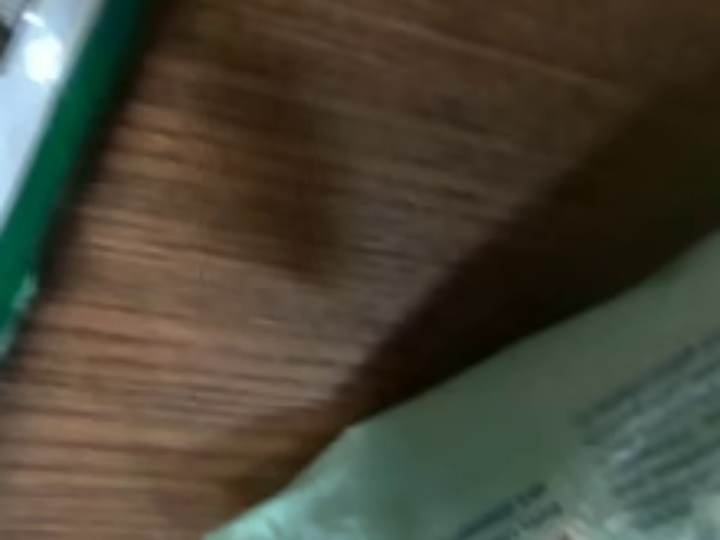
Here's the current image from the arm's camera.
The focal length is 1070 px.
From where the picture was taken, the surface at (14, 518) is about 11 cm away.
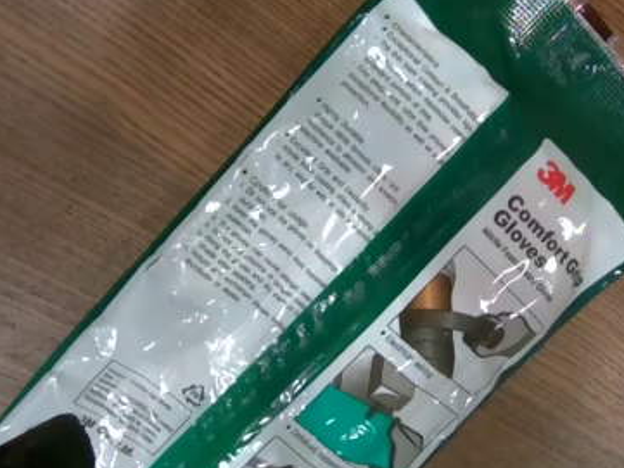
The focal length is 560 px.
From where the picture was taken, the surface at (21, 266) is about 21 cm away.
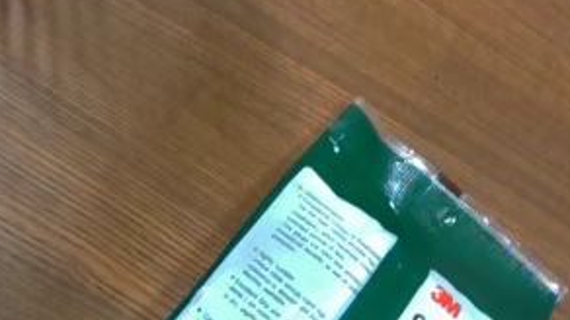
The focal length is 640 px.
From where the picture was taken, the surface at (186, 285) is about 26 cm away.
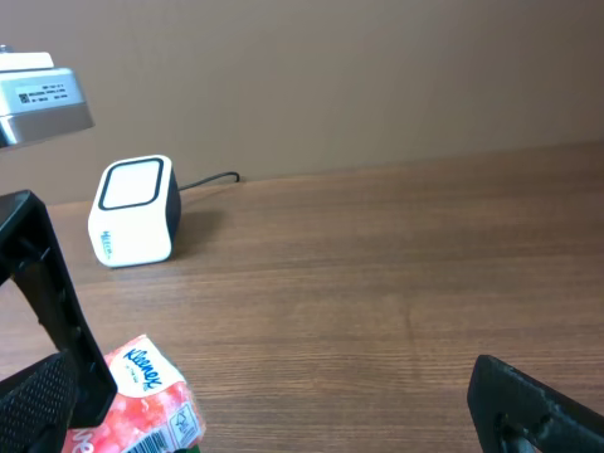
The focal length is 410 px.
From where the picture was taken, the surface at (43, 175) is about 62 cm away.
